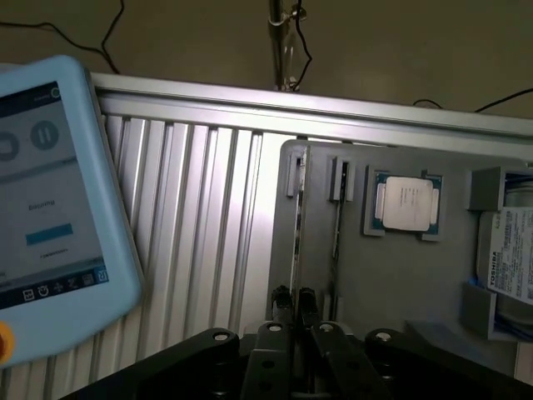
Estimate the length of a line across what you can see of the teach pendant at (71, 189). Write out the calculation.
Real span ≈ 22.5 cm
Opposite edges: (71, 57), (71, 347)
Span in the image = 347 - 57 = 290 px
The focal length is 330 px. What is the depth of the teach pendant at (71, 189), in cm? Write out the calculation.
Distance = focal length × real span / span in the image = 330 × 22.5 / 290 = 25.6 cm
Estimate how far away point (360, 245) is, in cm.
27.5
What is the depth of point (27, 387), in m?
0.287
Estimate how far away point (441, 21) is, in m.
1.153
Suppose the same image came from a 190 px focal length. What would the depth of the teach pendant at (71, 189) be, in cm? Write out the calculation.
Distance = focal length × real span / span in the image = 190 × 22.5 / 290 = 14.7 cm
